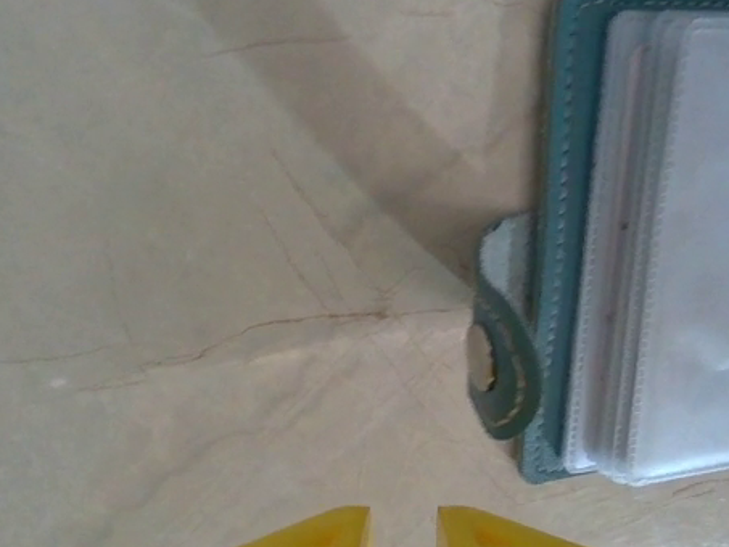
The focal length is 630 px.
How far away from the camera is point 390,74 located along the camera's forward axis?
0.112m

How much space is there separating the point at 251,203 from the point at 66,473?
0.065m

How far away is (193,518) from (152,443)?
0.067ft

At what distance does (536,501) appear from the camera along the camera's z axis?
14.8 centimetres

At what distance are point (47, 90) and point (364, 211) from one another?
5.5 cm

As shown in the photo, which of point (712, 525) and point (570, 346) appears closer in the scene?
point (570, 346)

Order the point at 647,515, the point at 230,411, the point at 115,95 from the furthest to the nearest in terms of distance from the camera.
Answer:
the point at 647,515, the point at 230,411, the point at 115,95

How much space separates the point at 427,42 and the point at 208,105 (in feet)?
0.128

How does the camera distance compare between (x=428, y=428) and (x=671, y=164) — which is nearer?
(x=671, y=164)

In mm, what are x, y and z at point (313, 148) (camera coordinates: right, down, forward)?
(-9, -22, 114)

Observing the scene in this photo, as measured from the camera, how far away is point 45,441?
122mm

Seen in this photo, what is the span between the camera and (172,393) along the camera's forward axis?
0.405 ft

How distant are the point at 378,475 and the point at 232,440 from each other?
0.033 meters

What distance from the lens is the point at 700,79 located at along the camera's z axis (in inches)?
4.21

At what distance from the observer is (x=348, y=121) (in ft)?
0.372

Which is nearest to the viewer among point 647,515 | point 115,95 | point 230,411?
point 115,95

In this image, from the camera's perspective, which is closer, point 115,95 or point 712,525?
point 115,95

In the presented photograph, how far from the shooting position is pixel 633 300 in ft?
0.402

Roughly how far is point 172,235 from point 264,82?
0.031 metres

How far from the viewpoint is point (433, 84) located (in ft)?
0.373

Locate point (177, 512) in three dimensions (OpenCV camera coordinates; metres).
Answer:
(-0.039, 0.050, 0.132)

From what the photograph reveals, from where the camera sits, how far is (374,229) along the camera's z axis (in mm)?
120

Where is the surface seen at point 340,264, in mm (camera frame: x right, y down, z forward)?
(-4, -2, 121)
